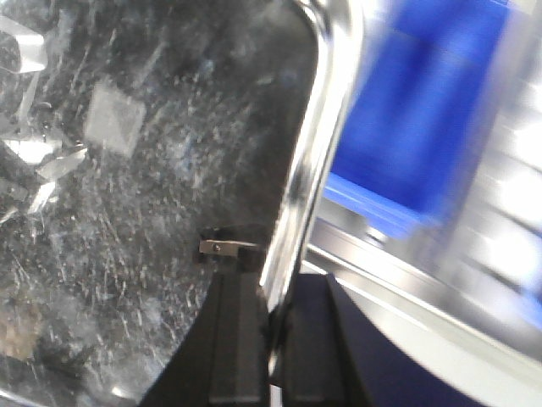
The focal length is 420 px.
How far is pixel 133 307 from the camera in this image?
0.156 metres

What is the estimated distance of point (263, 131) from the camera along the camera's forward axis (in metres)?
0.144

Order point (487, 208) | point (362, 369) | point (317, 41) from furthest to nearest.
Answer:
point (487, 208), point (317, 41), point (362, 369)

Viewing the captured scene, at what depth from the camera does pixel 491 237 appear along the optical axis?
11.15 inches

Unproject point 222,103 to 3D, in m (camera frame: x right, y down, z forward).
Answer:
(-0.017, -0.031, 0.147)

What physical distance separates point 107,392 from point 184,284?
5.1 cm

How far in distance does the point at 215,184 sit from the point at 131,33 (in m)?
0.059

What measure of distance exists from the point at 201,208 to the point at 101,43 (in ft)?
0.219

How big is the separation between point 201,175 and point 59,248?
0.198ft

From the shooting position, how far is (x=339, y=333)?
8.3 centimetres

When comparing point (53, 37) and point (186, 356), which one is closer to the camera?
point (186, 356)

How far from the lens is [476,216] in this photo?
293 millimetres

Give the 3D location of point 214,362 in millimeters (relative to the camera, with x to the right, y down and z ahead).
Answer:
(-10, 30, 74)

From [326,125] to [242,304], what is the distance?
2.56 inches

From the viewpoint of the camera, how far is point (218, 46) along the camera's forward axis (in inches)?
5.66

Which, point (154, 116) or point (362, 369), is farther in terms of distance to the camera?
point (154, 116)

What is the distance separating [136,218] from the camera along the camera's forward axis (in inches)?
6.06

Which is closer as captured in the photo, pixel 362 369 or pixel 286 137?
pixel 362 369

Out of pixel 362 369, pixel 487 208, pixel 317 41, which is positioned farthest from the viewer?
pixel 487 208

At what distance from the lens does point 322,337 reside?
84 mm

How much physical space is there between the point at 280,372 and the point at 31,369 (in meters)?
0.124

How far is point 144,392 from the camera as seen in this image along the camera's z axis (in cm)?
15.8

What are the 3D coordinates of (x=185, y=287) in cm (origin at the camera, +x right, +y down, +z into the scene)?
(-3.2, 3.6, 15.6)
